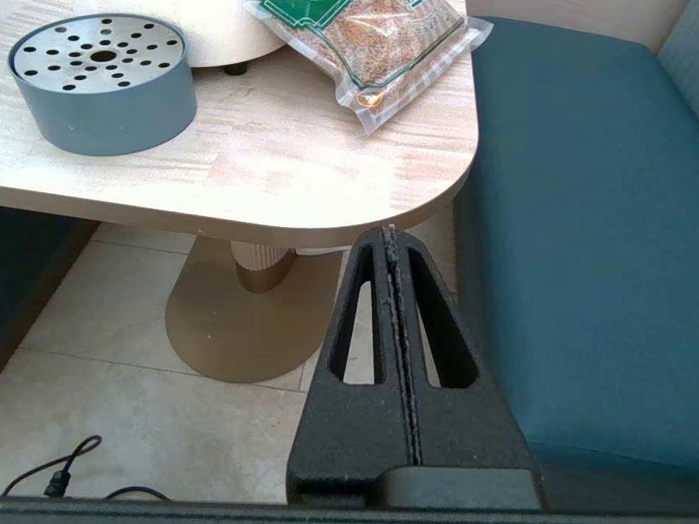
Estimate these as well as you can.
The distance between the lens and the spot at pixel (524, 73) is 938 mm.
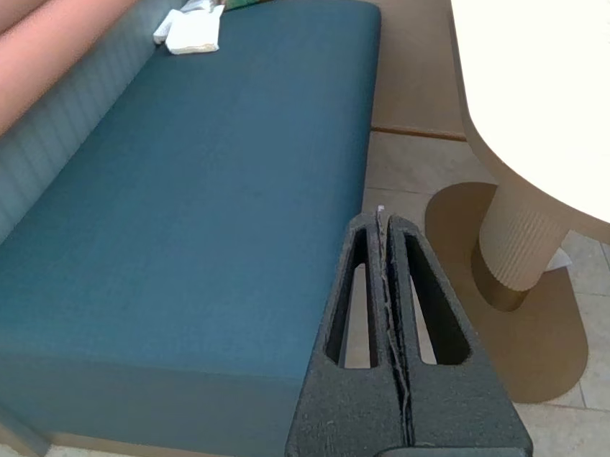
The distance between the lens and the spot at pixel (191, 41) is 1014 mm.
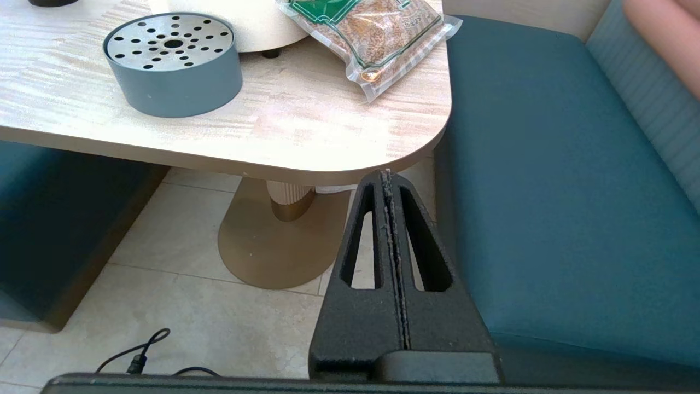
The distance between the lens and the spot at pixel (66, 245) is 806 mm.
